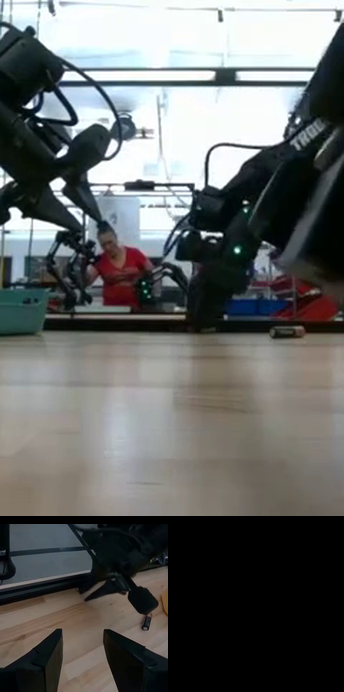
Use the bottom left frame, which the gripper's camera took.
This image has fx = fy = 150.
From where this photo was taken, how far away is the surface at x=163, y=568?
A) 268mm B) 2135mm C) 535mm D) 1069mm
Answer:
C
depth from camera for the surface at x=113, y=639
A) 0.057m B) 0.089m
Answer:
B
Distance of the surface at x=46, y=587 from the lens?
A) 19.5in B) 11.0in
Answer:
B
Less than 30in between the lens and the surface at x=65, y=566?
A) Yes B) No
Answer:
B
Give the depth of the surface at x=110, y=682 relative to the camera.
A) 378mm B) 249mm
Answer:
B
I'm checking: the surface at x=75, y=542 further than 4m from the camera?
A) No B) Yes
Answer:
A
